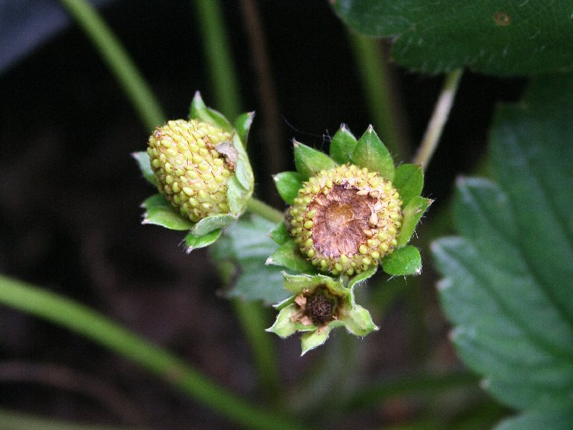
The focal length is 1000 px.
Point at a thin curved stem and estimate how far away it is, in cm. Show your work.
Location: (438, 118)
Edges: (422, 168), (457, 69)
Span in the image = √((457 − 422)² + (168 − 69)²) = 105 px
Real span ≈ 1.4 cm
Depth = focal length × real span ÷ span in the image = 1000 × 1.4 ÷ 105 = 13.3 cm
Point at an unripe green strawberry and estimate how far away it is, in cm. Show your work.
Location: (346, 218)
Edges: (292, 234), (401, 201)
Span in the image = √((401 − 292)² + (234 − 201)²) = 114 px
Real span ≈ 1.3 cm
Depth = focal length × real span ÷ span in the image = 1000 × 1.3 ÷ 114 = 11.4 cm
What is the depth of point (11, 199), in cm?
18.3
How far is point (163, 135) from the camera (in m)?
0.112
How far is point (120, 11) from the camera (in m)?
0.157
